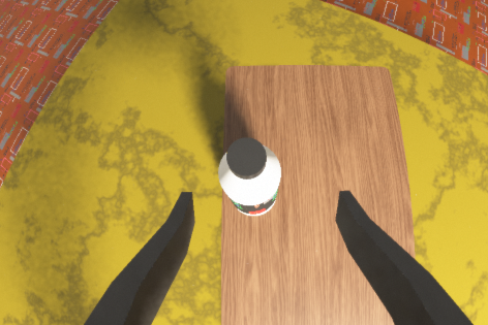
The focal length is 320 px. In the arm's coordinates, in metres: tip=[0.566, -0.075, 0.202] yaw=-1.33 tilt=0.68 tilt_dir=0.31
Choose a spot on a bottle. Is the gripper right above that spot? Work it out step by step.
Bottle: at (248, 167)
Going straight down, the gripper lands at: (265, 230)
Gap right in the picture ≈ -0.013 m
Gap up in the picture ≈ 0.037 m
Picture right, in the arm's axes = (cos(yaw), sin(yaw)) = (cos(-1.33), sin(-1.33)) = (0.238, -0.971)
Picture up, in the arm's axes = (-sin(yaw), cos(yaw)) = (0.971, 0.238)
Move = gap right × picture right + gap up × picture up = -0.013 × (0.238, -0.971) + 0.037 × (0.971, 0.238) = (0.033, 0.021) m
Target = tip + move = (0.566, -0.075) + (0.033, 0.021) = (0.599, -0.054) m
Length of the move = √(0.033² + 0.021²) = 0.039 m
Lined up (within 0.02 m)? 0.039 ≥ 0.02, so no
